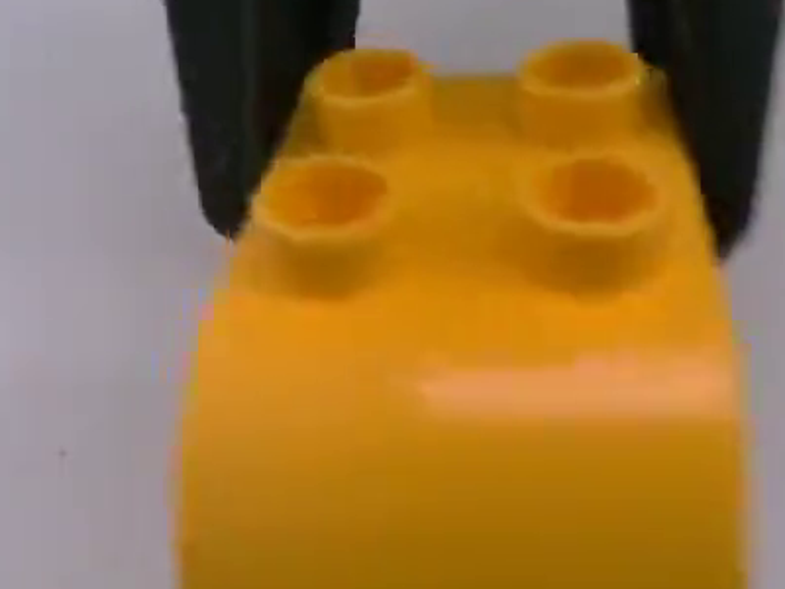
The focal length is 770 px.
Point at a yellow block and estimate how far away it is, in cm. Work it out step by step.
Pixel: (460, 472)
Opposite edges: (191, 387), (738, 387)
Size in pixels = 738 - 191 = 547 px
Actual size ≈ 3.3 cm
Distance from the camera = focal length · actual size / size in pixels = 770 · 3.3 / 547 = 4.6 cm
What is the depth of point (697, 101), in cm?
5.5
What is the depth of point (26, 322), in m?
0.150
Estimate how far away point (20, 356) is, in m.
0.145
